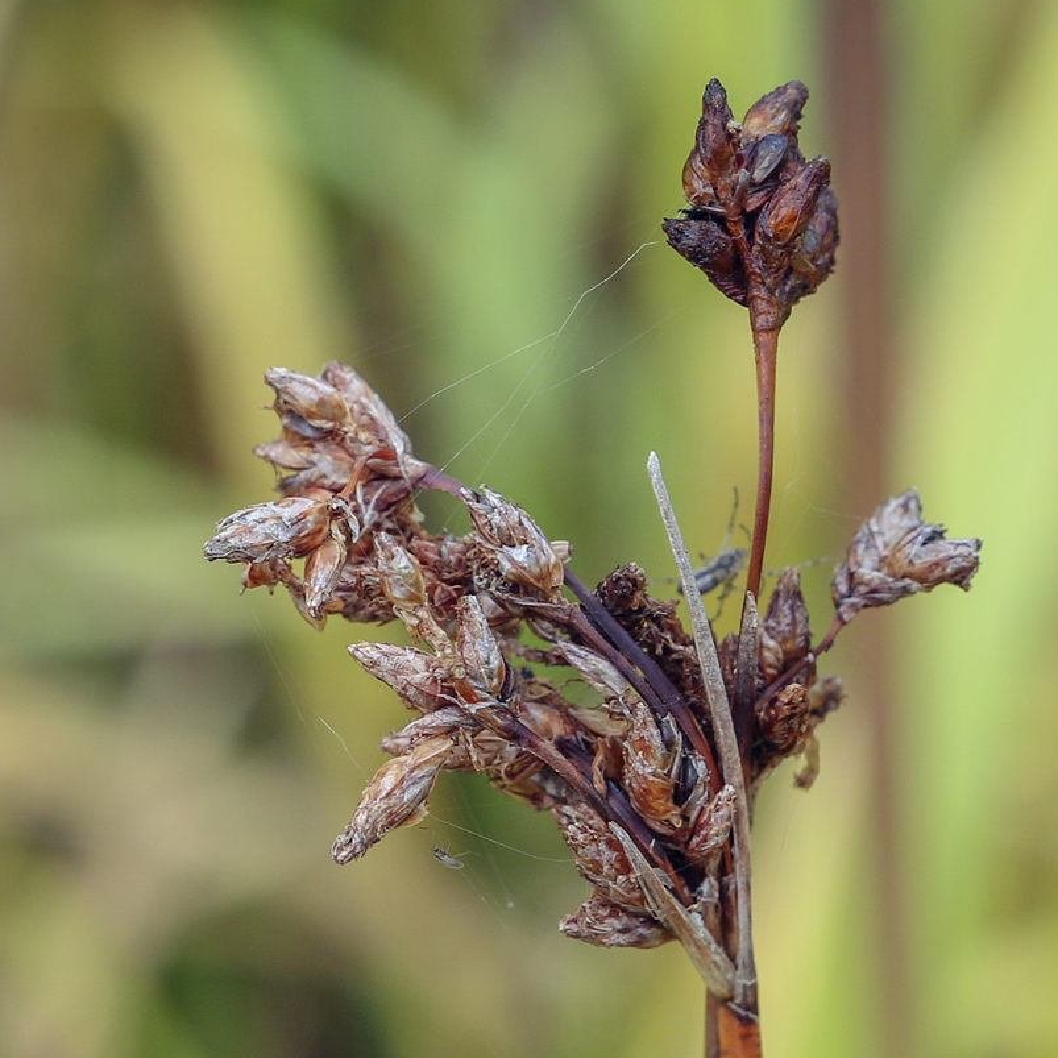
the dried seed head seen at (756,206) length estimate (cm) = 1.3
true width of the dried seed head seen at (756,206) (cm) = 0.9
